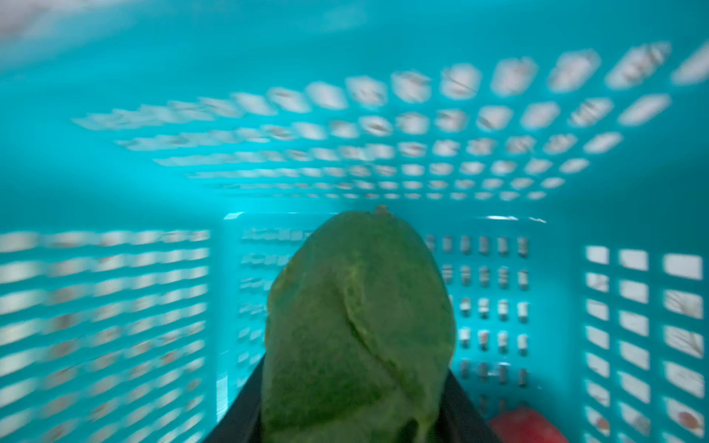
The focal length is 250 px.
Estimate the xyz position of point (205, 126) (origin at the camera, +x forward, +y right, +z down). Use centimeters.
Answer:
(7.8, -4.6, -2.7)

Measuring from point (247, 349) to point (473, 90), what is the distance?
178mm

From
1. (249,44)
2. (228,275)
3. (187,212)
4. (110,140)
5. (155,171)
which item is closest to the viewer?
(249,44)

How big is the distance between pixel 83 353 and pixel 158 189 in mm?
71

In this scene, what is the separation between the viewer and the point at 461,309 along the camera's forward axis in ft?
0.439

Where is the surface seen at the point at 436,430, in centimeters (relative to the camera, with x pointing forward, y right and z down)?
(5.9, 2.0, 4.7)

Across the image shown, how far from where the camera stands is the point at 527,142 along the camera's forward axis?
0.074 meters

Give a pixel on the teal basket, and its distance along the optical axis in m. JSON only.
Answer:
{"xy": [115, 192], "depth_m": 0.106}

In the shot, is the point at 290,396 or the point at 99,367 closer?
the point at 290,396

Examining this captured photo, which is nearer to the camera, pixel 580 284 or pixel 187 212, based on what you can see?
pixel 580 284

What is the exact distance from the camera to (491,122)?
68 mm

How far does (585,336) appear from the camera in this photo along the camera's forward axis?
117 millimetres

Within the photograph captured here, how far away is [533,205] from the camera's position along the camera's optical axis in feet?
0.401

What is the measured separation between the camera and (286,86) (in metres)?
0.061

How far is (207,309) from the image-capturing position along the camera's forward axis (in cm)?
15.6

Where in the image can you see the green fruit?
(357, 326)

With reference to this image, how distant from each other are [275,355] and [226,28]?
70 mm

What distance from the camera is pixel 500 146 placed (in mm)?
77
